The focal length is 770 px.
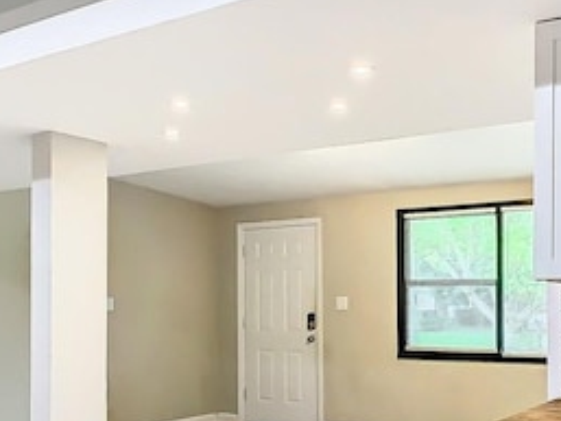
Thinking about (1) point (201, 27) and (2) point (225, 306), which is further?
(2) point (225, 306)

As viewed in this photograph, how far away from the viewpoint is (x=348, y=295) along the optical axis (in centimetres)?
722

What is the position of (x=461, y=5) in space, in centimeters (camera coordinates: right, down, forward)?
(50, -55, 215)

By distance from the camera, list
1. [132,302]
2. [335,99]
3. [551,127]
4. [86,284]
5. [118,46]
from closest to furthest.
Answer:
1. [551,127]
2. [118,46]
3. [335,99]
4. [86,284]
5. [132,302]

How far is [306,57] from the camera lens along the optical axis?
264cm

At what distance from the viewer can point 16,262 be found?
639 centimetres

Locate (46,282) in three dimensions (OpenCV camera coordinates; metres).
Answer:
(-1.11, 0.36, 3.82)

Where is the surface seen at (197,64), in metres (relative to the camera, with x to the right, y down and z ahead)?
(-0.27, -0.48, 2.75)

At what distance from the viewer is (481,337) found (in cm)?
644

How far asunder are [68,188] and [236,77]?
1.43m

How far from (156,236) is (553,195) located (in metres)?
5.81

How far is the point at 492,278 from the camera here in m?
6.44

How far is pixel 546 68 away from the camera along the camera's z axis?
220 centimetres

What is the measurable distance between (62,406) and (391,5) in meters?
2.60

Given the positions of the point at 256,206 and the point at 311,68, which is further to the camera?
the point at 256,206

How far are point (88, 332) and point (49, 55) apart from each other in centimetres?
169

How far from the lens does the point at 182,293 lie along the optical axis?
7.82m

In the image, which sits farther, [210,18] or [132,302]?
[132,302]

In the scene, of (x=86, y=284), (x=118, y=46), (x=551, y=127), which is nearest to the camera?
(x=551, y=127)

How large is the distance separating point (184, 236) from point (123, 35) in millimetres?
5503

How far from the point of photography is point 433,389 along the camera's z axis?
6568 millimetres

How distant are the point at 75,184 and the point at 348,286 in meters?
3.73

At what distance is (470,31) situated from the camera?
2.35 metres
